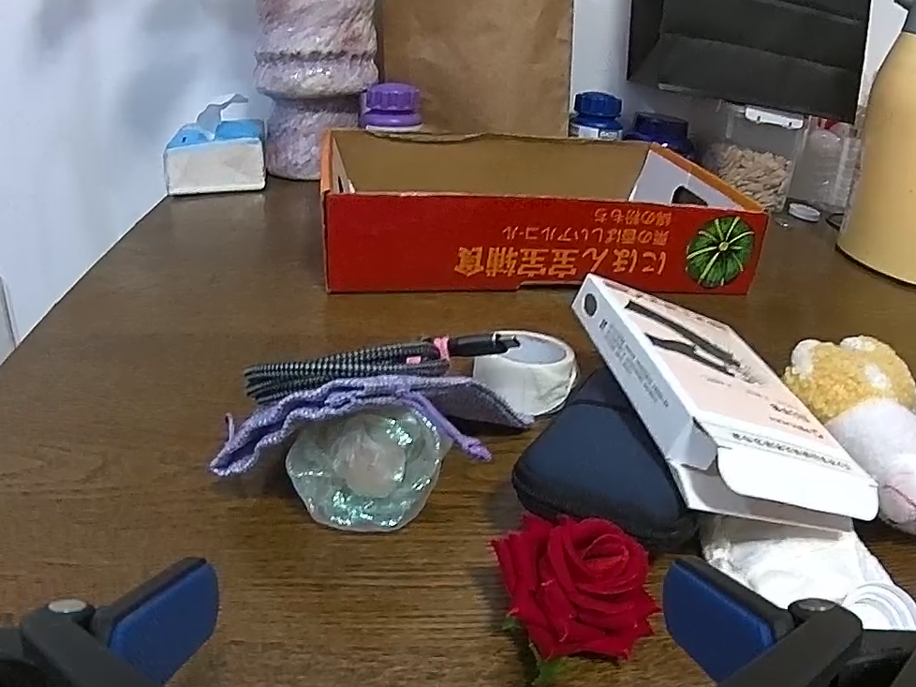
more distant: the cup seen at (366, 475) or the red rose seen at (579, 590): The cup
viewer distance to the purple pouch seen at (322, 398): 24 cm
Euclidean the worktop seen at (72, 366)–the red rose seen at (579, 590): 32 cm
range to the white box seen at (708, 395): 26 cm
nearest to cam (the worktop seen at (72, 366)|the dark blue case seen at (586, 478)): The dark blue case
